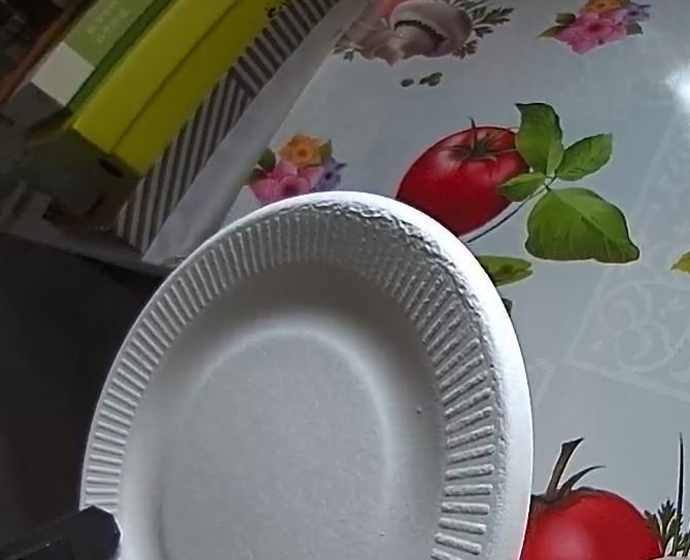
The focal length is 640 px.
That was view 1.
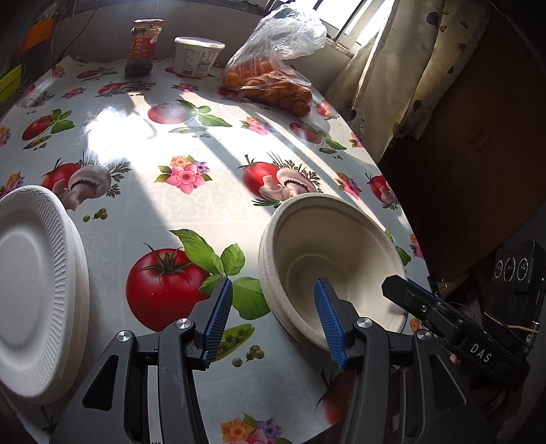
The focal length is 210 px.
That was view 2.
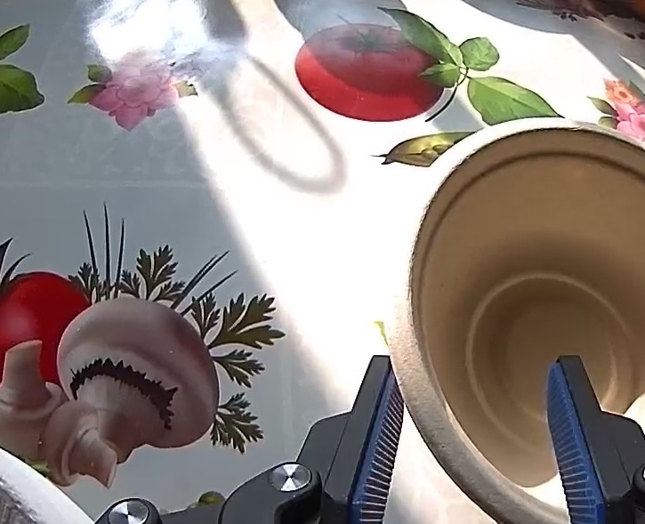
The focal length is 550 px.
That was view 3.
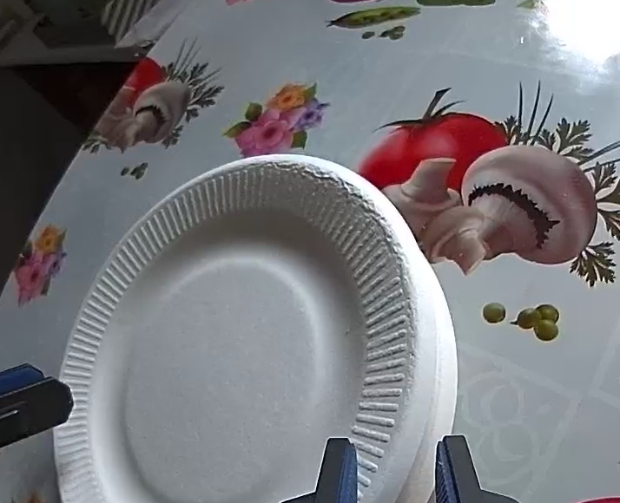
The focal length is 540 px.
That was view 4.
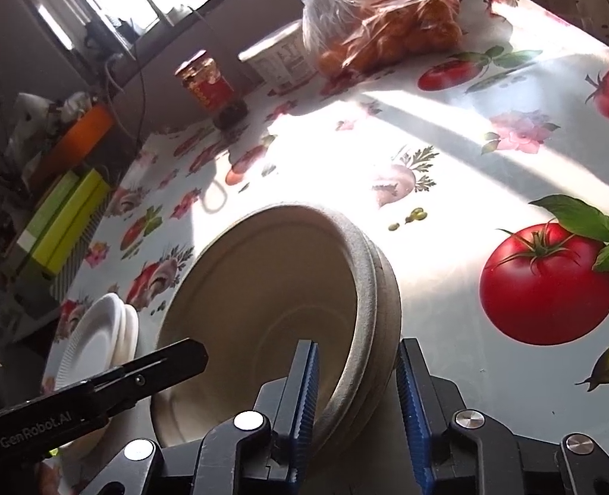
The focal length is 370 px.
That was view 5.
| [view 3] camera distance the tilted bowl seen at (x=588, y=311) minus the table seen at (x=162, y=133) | -4.0 centimetres |
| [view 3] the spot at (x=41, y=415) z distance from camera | 15.5 centimetres |
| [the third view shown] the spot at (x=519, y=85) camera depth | 24.5 centimetres |
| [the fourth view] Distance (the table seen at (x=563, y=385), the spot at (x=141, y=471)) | 15.6 centimetres |
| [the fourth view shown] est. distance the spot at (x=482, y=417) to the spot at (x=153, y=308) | 14.3 centimetres |
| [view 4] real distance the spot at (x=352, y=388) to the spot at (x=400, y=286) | 3.4 centimetres |
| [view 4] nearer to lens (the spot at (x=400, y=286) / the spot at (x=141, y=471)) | The spot at (x=400, y=286) |
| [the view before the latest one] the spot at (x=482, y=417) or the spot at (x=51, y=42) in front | The spot at (x=482, y=417) |
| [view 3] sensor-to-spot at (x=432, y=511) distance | 14.8 centimetres |
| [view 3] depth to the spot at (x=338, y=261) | 18.9 centimetres |
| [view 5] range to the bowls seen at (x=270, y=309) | 19.9 centimetres |
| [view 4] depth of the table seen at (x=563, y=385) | 14.6 centimetres |
